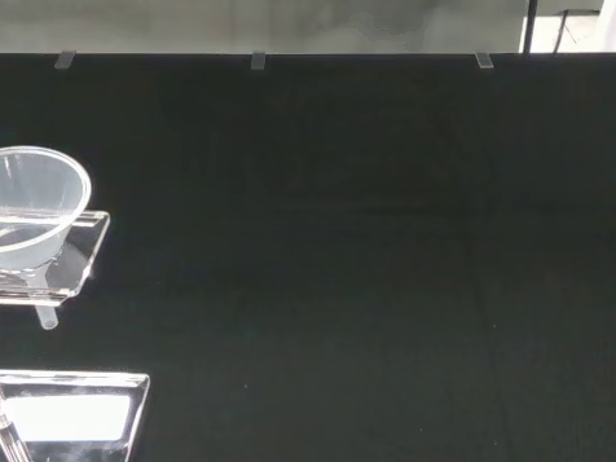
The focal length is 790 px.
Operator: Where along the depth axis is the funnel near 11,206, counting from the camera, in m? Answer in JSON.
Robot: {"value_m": 0.499}
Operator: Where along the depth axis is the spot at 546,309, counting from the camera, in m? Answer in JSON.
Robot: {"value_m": 0.692}
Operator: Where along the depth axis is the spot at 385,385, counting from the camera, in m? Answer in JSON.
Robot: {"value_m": 0.630}
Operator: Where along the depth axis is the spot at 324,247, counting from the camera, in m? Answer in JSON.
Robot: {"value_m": 0.759}
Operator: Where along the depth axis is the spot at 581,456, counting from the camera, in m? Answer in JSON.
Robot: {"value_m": 0.577}
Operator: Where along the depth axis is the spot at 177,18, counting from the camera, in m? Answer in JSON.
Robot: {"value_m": 1.318}
